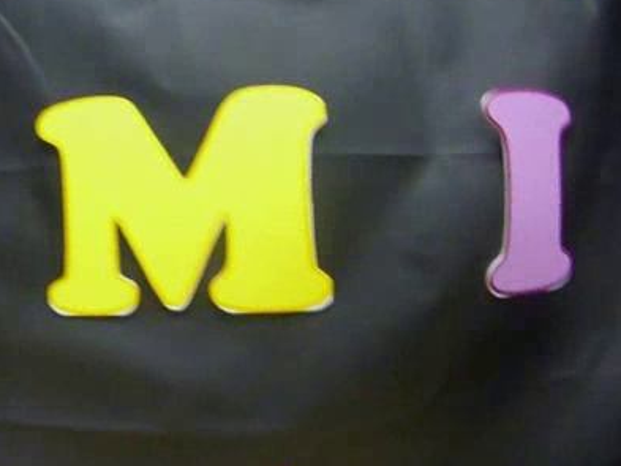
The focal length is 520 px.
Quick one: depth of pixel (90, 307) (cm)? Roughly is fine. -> 52 centimeters.
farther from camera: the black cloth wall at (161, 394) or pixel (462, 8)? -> Pixel (462, 8).
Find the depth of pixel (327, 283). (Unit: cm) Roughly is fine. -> 57 centimeters.
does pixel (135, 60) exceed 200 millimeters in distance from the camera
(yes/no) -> Yes.
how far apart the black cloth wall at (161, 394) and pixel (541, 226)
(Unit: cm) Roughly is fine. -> 54 centimeters.
